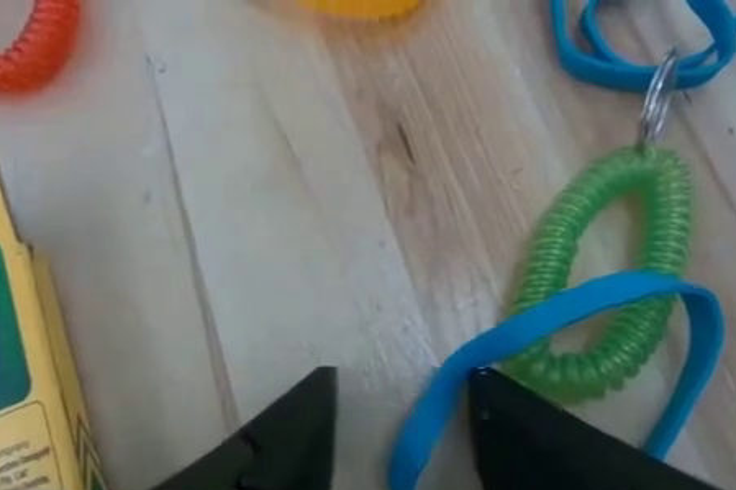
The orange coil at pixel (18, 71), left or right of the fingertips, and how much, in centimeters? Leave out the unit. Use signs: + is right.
-9.0
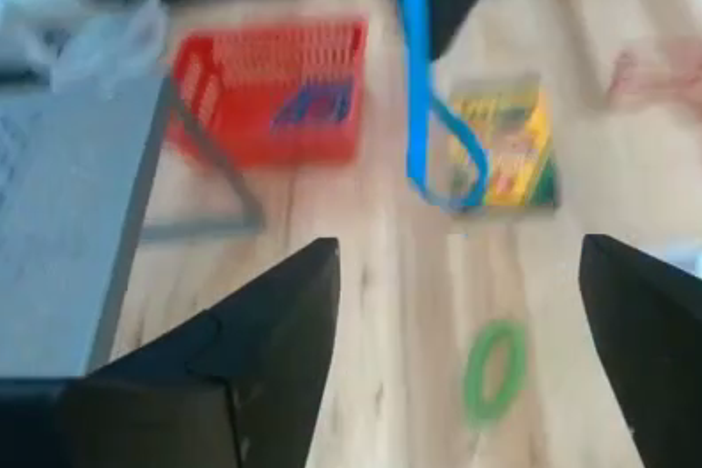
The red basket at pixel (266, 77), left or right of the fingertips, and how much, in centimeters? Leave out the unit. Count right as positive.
-13.8
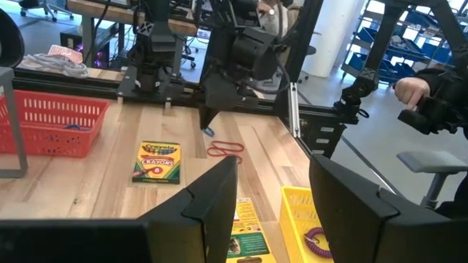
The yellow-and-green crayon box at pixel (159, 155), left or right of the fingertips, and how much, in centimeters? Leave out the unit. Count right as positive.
-17.5
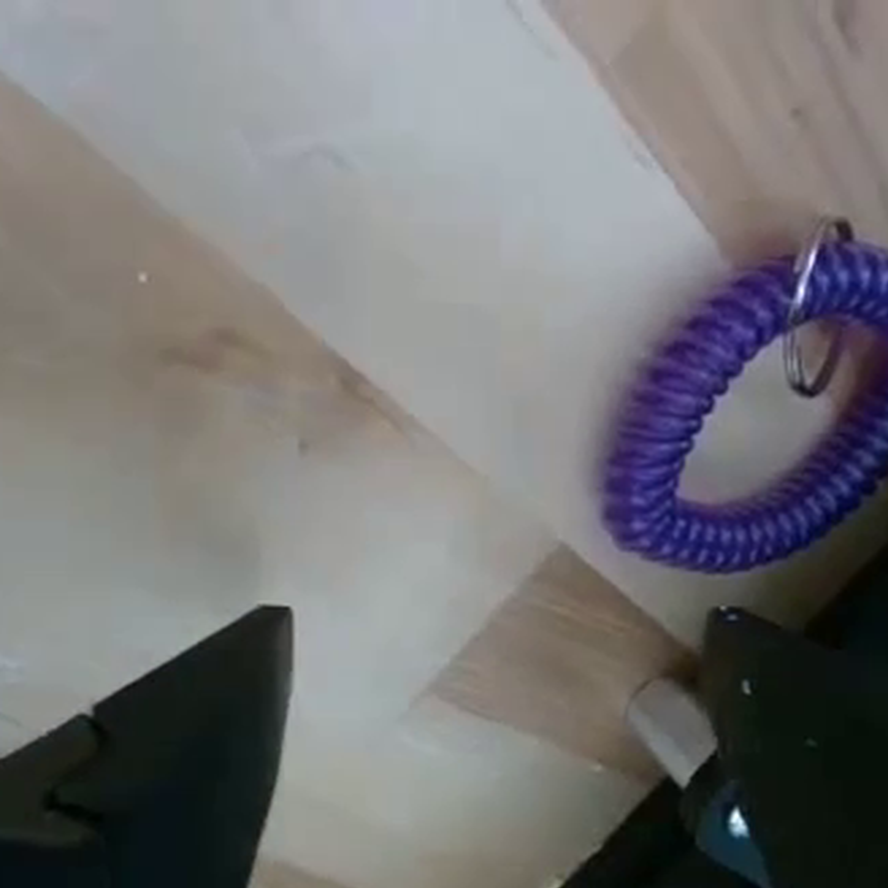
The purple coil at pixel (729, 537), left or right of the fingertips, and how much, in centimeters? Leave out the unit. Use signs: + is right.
+3.6
